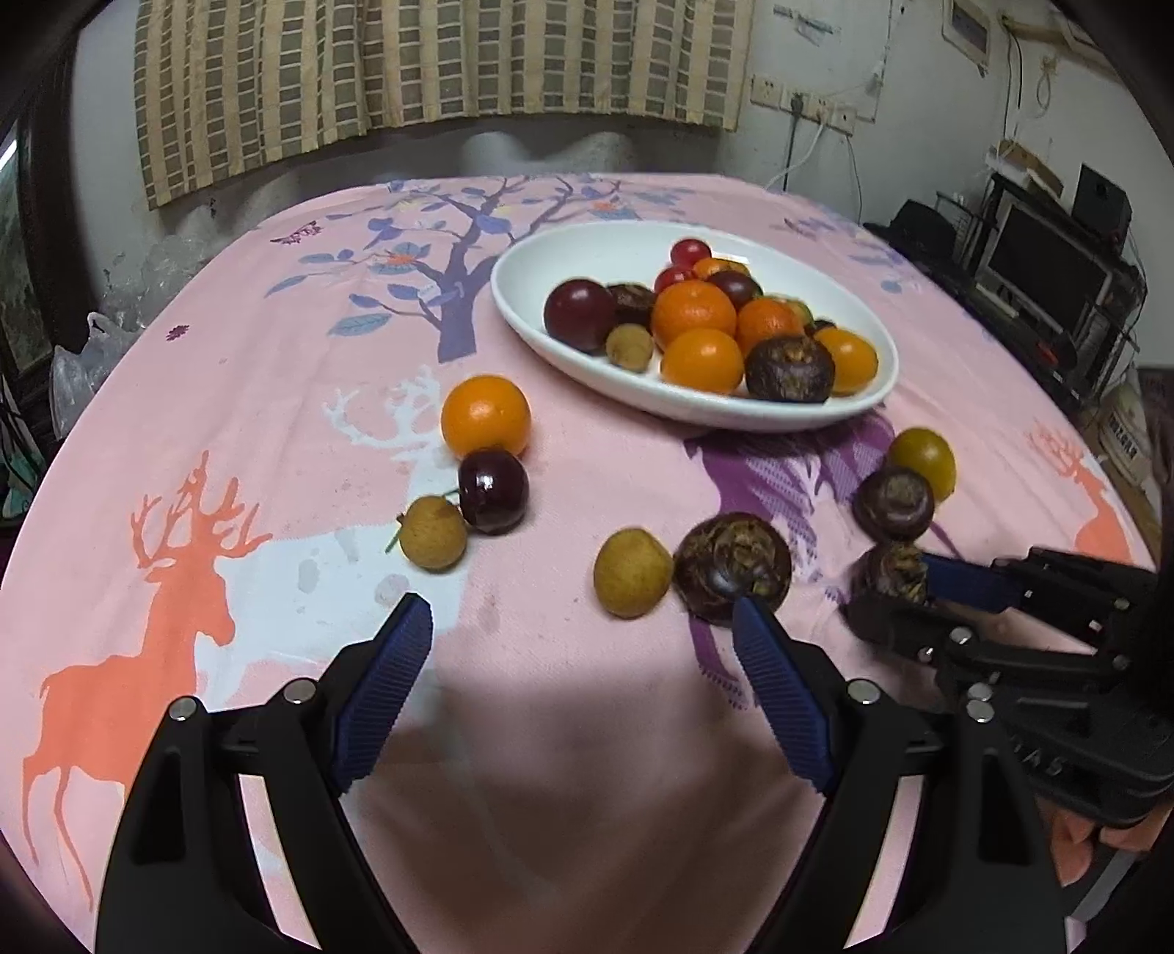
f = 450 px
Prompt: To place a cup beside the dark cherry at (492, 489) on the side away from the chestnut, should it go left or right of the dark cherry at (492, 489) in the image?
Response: Left.

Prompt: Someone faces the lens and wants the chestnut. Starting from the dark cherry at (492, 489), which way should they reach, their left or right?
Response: Left.

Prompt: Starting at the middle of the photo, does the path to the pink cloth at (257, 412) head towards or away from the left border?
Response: Towards.

